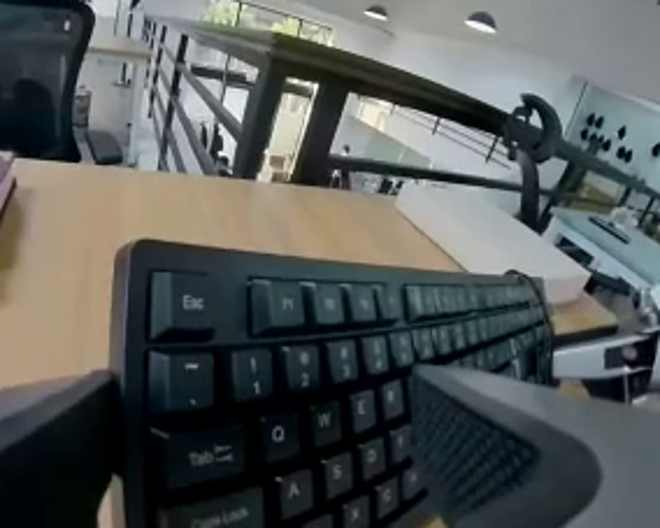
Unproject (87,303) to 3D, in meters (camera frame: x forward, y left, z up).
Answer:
(0.262, 0.209, -0.042)

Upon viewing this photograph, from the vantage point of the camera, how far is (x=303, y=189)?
0.64 metres

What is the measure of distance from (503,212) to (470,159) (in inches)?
238.75

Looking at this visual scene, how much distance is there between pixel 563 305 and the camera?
580 mm

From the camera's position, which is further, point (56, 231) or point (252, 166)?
point (252, 166)

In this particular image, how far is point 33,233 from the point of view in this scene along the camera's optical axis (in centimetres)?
29.1

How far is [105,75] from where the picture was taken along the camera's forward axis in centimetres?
375.1

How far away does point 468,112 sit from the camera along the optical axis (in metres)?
0.87

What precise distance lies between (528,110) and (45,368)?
3.526 ft

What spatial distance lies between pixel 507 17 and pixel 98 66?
6.67 metres

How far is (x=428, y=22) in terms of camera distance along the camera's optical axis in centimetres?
580.1

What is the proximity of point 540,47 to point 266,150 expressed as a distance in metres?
6.32

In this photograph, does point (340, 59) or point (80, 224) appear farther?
point (340, 59)

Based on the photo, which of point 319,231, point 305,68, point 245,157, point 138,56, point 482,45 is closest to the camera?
point 319,231

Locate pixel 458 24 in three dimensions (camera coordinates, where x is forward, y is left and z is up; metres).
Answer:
(5.472, -2.564, 4.270)

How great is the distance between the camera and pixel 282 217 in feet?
1.71

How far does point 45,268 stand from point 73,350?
0.345 ft

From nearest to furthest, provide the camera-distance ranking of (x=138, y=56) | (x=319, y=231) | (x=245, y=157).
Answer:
(x=319, y=231) → (x=245, y=157) → (x=138, y=56)

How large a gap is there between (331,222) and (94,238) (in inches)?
13.90

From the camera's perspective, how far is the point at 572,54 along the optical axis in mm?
4466

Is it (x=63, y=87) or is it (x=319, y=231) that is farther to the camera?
(x=63, y=87)

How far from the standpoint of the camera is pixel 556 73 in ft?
15.57

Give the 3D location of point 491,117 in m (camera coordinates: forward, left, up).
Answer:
(0.932, -0.480, 0.403)
